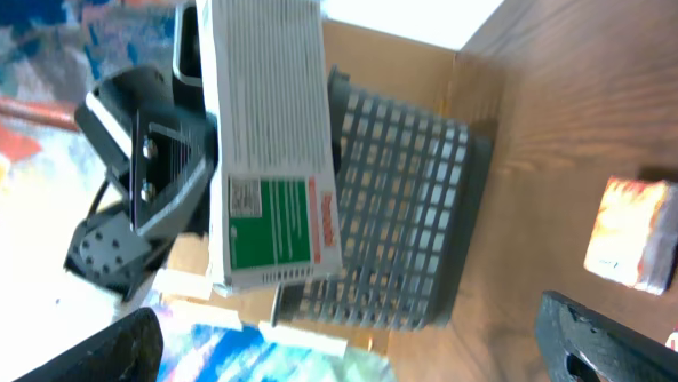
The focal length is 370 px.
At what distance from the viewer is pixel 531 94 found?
50.2cm

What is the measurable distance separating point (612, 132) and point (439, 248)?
0.971 feet

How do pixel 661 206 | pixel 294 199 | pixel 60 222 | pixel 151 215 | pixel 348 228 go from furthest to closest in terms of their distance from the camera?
pixel 60 222, pixel 348 228, pixel 661 206, pixel 151 215, pixel 294 199

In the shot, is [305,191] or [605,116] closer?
[305,191]

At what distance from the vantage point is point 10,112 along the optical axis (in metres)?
0.907

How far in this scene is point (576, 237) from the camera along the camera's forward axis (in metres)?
0.342

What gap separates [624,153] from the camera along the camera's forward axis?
0.309 meters

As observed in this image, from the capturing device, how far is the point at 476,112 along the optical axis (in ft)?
2.323

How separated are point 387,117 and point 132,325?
50.2 cm

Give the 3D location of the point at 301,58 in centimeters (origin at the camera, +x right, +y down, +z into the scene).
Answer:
(-1.6, -5.5, 15.4)

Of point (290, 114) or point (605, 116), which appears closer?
point (290, 114)

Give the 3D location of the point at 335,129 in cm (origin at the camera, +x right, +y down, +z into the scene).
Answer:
(-0.5, -8.9, 54.3)

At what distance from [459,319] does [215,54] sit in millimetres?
533

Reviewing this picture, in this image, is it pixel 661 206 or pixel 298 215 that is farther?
pixel 661 206

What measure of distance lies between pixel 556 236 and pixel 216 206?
0.358 meters

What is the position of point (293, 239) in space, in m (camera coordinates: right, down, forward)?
(-0.018, 0.019, 0.144)

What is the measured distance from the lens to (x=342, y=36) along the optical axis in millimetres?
945

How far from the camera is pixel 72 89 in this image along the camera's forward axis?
91.9 centimetres

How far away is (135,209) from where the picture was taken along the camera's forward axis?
178mm

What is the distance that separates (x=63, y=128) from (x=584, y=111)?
1084 mm

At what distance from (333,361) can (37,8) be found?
1154 millimetres

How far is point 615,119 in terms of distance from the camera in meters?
0.329

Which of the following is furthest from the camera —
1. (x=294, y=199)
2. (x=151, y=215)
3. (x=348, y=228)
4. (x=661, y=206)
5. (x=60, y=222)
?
(x=60, y=222)
